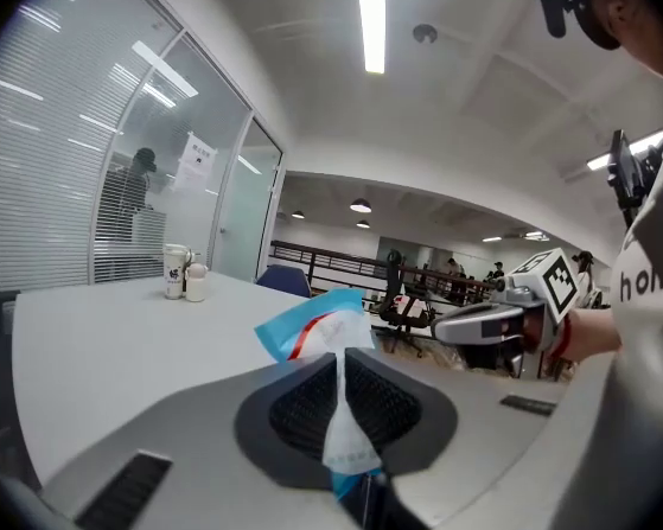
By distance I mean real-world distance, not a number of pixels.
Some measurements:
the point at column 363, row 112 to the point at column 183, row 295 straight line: 3.28 m.
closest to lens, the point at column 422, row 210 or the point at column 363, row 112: The point at column 363, row 112.
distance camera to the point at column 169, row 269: 0.49 m.
